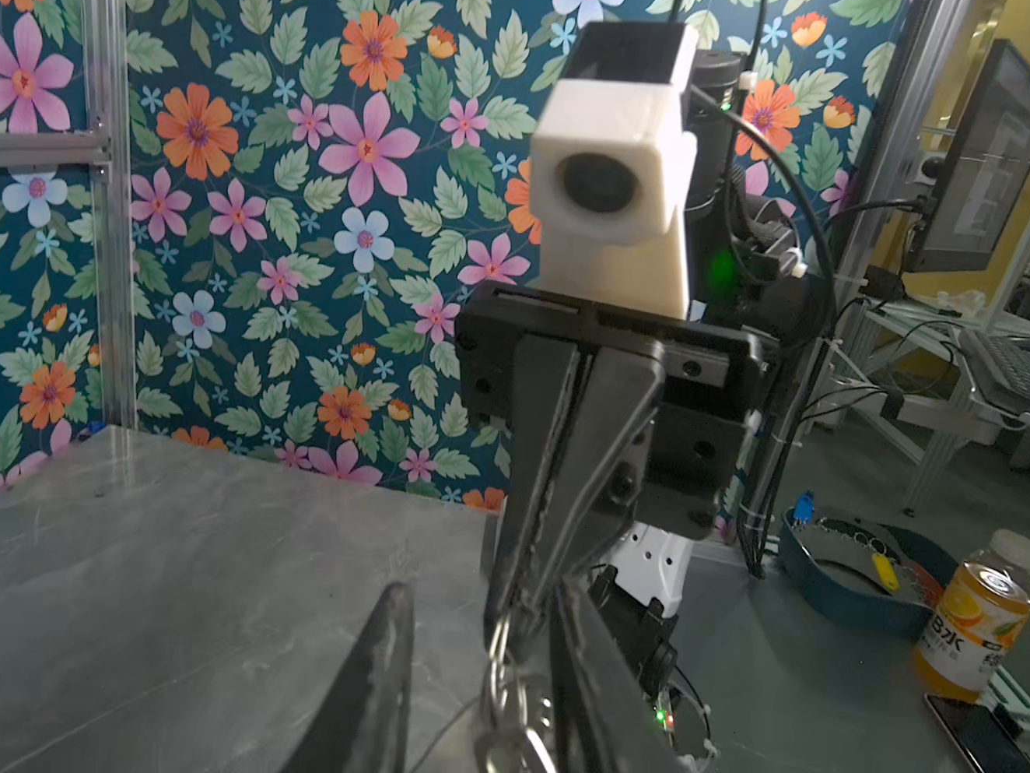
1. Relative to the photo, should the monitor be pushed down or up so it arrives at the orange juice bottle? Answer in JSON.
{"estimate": "down"}
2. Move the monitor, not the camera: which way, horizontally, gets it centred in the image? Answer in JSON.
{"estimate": "left"}
